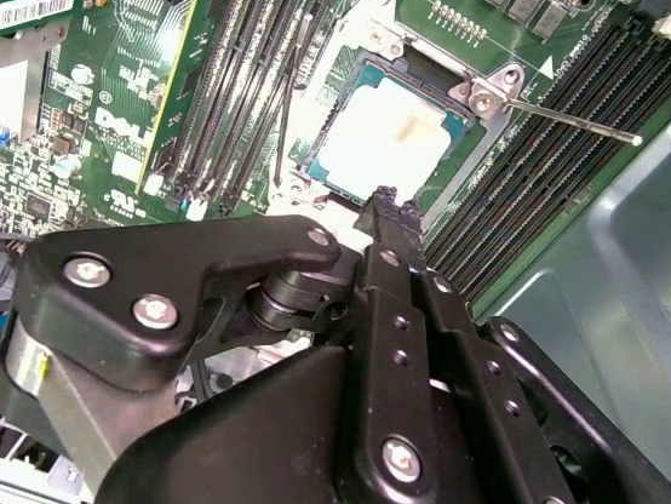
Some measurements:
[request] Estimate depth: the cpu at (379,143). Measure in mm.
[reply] 192
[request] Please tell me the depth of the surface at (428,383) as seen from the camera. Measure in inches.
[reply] 3.1
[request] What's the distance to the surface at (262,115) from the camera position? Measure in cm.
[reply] 19.7
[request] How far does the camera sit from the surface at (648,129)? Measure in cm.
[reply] 18.3
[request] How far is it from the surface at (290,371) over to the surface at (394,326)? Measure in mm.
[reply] 23
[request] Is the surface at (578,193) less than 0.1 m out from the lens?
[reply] No
